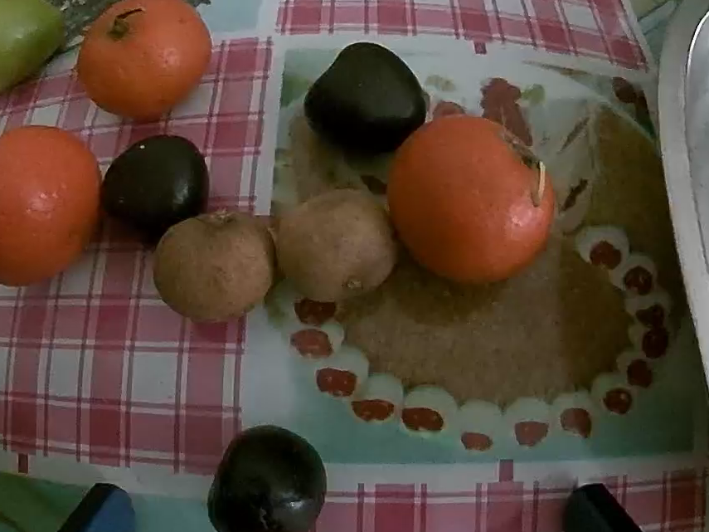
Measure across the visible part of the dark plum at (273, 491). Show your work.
Physical span ≈ 2.3 cm
Edges: (215, 472), (322, 508)
Span in pixels = √((322 - 215)² + (508 - 472)²) = 113 px
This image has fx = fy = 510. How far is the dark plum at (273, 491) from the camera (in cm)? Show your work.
Distance = focal length · physical span / span in pixels = 510 · 2.3 / 113 = 10.4 cm
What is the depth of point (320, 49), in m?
0.134
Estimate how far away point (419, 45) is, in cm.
13.4
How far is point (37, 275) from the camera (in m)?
0.106
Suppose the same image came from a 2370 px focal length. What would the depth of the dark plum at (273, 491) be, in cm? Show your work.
Distance = focal length · physical span / span in pixels = 2370 · 2.3 / 113 = 48.2 cm
